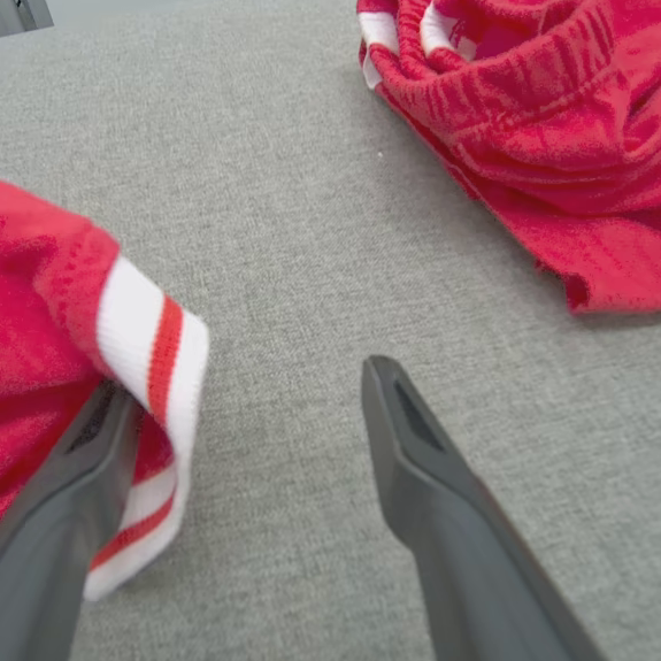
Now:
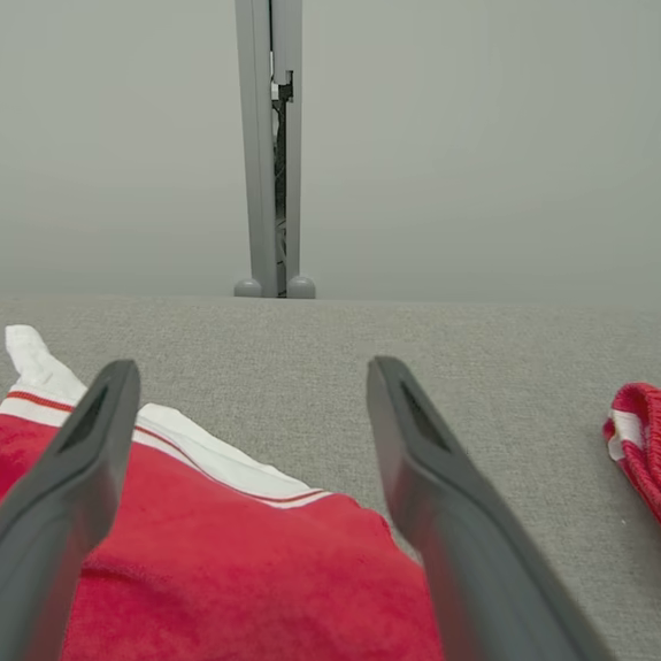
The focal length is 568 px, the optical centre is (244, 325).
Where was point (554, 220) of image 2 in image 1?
out of view
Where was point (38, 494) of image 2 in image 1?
on the gripper
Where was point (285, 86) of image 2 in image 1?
out of view
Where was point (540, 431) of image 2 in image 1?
[281, 83]
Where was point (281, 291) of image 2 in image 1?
hidden
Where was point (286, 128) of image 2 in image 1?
out of view
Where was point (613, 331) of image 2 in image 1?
out of view
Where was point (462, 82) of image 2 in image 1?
out of view
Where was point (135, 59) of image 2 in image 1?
out of view
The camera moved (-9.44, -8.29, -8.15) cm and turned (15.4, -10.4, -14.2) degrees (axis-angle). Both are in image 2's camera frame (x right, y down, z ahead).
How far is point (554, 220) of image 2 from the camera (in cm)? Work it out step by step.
Same point in image 1: out of view, so can't triangulate
Depth by eye ≈ 68.7 cm
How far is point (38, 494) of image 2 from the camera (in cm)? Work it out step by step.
Same point in image 1: it moves with the camera, so can't triangulate
Depth by eye ≈ 7.4 cm
